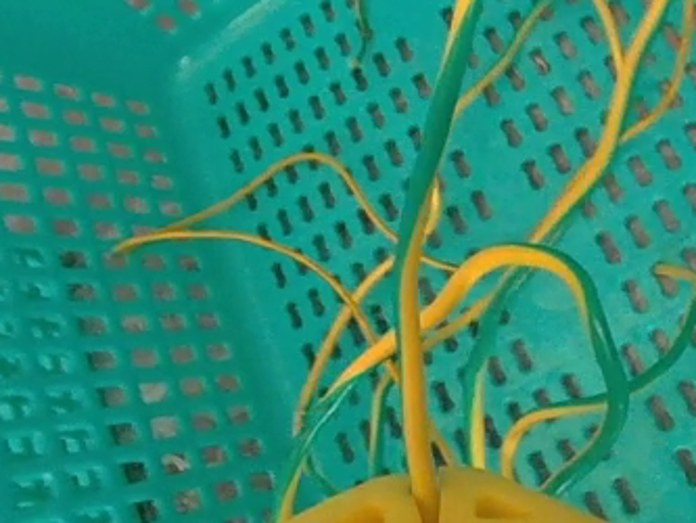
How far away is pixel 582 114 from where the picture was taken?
0.765ft

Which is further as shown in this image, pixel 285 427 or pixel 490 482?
pixel 285 427

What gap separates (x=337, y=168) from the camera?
0.27 metres

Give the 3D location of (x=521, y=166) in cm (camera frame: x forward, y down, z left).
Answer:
(24.1, -2.9, -5.2)

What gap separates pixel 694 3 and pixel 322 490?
0.593ft

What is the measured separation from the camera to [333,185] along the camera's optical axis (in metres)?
0.27

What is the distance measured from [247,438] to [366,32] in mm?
136

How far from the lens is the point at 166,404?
238 millimetres

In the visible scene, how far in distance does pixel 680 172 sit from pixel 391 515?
6.65 inches

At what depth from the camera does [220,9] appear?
0.956ft

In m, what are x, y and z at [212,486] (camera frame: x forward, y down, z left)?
(0.236, 0.062, 0.037)

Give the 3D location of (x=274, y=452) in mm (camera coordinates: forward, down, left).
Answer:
(258, 58, 22)

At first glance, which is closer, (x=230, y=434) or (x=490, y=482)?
(x=490, y=482)

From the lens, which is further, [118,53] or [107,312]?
[118,53]

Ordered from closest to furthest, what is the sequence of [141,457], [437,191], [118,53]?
[141,457] < [437,191] < [118,53]

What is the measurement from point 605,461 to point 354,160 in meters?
0.12

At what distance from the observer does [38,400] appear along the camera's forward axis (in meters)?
0.21

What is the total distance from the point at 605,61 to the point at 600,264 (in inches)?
2.38

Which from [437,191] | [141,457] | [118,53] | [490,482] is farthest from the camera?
[118,53]

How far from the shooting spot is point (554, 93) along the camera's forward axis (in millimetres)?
240

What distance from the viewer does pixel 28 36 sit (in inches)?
10.49

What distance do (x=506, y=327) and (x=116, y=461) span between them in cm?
11.1

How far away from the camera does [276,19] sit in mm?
291
